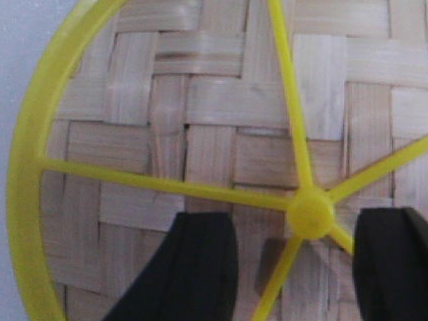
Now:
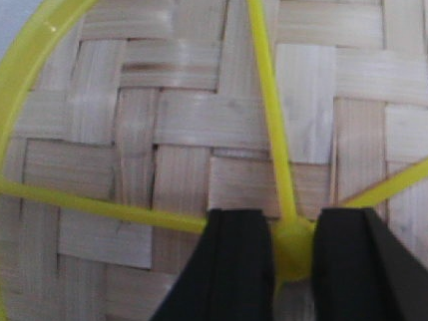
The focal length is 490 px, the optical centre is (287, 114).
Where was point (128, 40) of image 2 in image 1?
[160, 32]
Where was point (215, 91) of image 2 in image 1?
[240, 76]
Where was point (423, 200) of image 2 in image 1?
[425, 172]
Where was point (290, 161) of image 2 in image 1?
[307, 138]
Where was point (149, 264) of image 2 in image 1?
hidden
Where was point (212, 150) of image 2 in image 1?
[237, 128]
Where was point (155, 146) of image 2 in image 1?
[186, 125]
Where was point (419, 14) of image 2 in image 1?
[421, 7]
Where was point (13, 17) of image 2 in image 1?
[50, 12]
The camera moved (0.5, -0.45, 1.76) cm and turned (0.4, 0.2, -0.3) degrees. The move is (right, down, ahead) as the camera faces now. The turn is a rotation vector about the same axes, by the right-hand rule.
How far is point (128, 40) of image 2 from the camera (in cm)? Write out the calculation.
Match in image 1: (160, 32)
Lens distortion: small
With the camera's turn undone = (160, 32) rotated by (-0.4, -0.2, 0.3) degrees = (159, 35)
Shift in x = 159 - 128 = 31 px
Pixels from centre = 159 - 287 = -128 px
Depth = (focal length × move right - pixels from centre × move ahead) / shift = (490 × 0.5 - (-128) × 1.76) / 31 = (245 - (-225.28)) / 31 = 470.28 / 31 = 15.2 cm
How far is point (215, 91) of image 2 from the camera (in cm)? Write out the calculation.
Match in image 1: (240, 76)
Lens distortion: small
With the camera's turn undone = (240, 76) rotated by (-0.4, -0.2, 0.3) degrees = (238, 79)
Shift in x = 238 - 215 = 23 px
Pixels from centre = 238 - 287 = -49 px
Depth = (focal length × move right - pixels from centre × move ahead) / shift = (490 × 0.5 - (-49) × 1.76) / 23 = (245 - (-86.24)) / 23 = 331.24 / 23 = 14.4 cm
